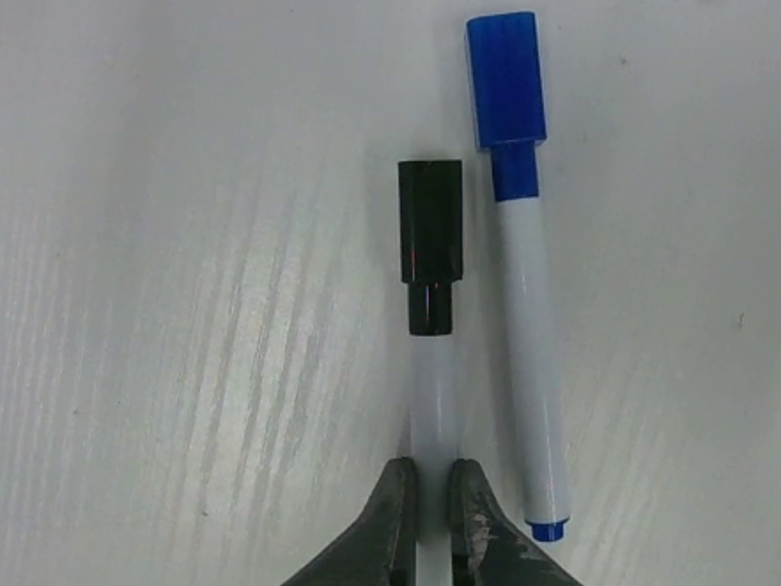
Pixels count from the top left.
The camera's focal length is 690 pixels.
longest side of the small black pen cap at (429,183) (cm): 3.3
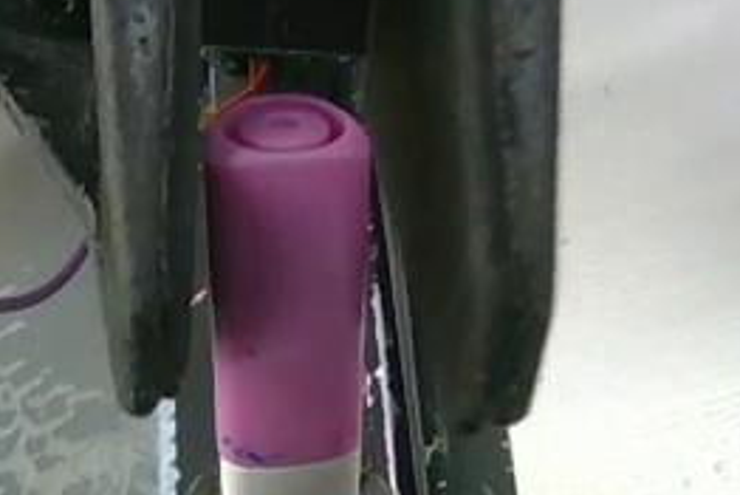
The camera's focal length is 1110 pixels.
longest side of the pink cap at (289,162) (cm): 2.9
